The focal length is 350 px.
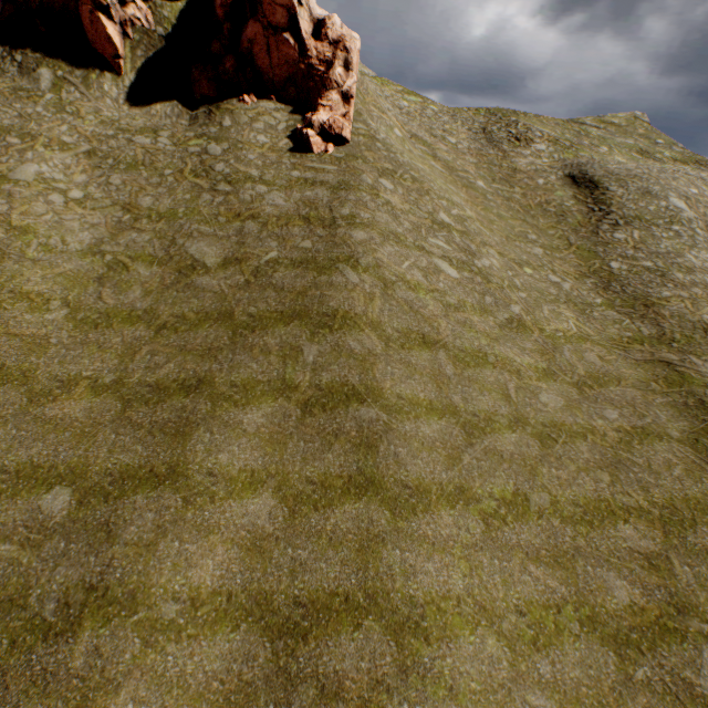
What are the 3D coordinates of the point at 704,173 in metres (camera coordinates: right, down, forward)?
(40.34, -20.84, 40.78)

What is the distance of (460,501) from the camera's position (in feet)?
37.1

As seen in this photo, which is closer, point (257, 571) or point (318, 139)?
point (257, 571)

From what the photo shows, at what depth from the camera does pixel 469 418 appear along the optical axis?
13438 millimetres

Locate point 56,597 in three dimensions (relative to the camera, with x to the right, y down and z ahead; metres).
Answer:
(-7.31, 6.00, 8.71)

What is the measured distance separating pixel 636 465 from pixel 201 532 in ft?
49.7

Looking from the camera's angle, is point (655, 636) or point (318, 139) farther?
point (318, 139)

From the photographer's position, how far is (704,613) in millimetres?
10031

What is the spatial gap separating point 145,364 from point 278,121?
18339mm

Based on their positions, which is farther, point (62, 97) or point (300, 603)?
point (62, 97)

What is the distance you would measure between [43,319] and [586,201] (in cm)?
3616

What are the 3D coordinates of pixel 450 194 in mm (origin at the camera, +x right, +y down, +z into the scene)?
(6575, -10859, 24047)

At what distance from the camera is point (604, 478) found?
12.8 meters

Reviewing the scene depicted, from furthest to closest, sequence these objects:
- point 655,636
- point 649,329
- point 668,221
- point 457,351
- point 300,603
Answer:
point 668,221 > point 649,329 > point 457,351 > point 655,636 > point 300,603

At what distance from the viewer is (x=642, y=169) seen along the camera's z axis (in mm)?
31062

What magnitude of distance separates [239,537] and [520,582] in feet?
26.6

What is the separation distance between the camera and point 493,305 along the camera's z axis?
18297mm

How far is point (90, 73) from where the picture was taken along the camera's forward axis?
20656mm

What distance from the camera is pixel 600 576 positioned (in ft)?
34.8

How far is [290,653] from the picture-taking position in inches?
334

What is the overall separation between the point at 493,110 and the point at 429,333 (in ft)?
139

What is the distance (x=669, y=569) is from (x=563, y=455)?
4.11 m

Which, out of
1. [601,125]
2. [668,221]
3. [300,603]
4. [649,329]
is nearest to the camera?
[300,603]
